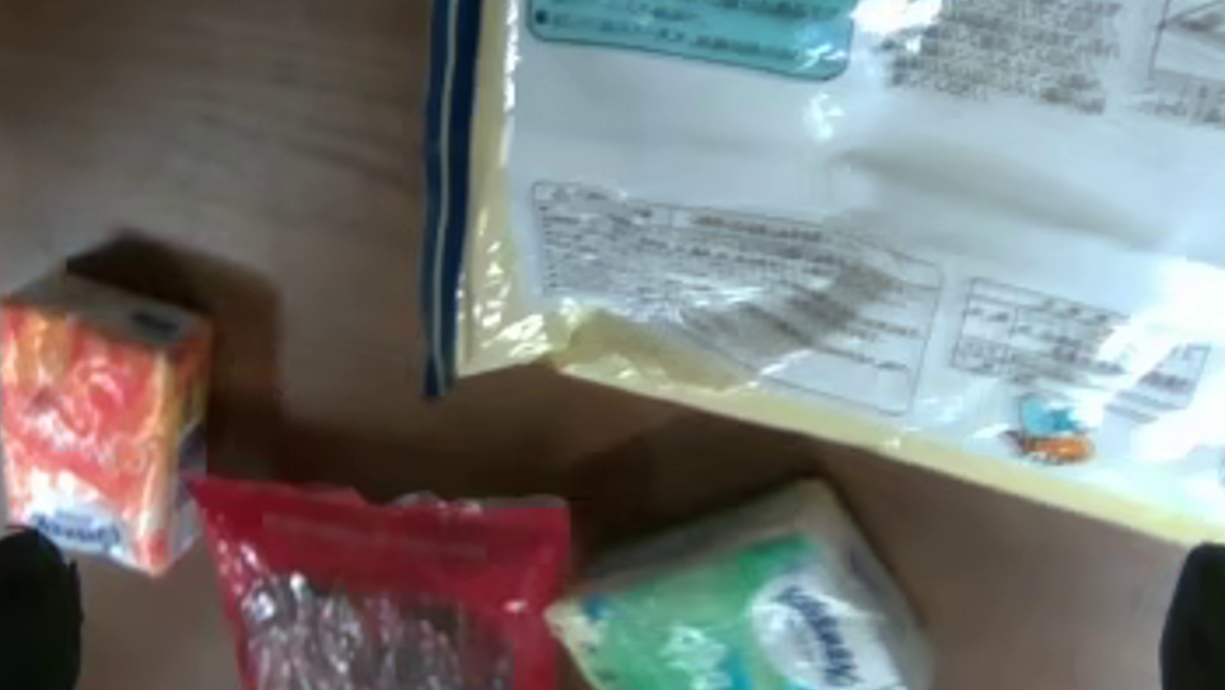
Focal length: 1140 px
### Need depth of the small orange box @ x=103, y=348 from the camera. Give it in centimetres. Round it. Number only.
29

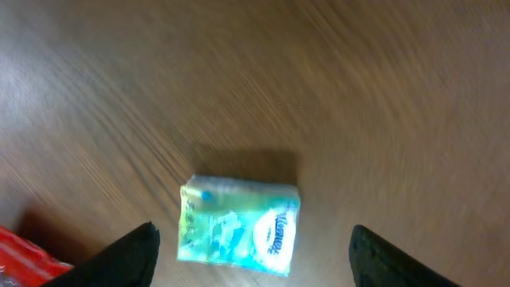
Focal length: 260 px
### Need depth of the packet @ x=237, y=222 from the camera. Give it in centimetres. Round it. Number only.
16

